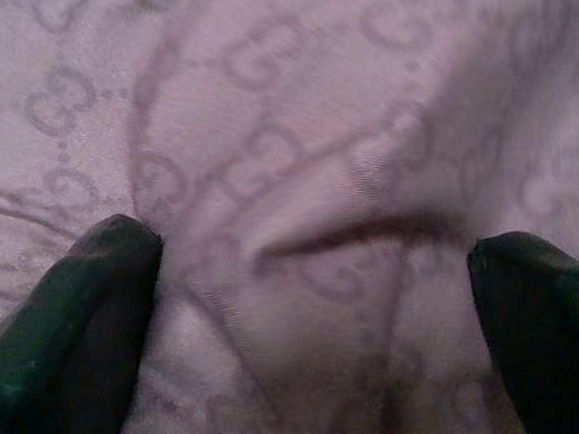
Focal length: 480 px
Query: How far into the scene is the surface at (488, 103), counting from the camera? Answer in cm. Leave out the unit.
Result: 8.9
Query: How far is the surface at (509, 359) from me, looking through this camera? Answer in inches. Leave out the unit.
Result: 3.4
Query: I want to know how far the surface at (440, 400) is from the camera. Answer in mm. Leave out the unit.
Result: 91
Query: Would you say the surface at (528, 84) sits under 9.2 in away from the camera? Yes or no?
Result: Yes
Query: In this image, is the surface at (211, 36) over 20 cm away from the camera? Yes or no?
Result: No
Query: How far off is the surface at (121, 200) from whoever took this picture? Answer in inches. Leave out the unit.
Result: 3.8
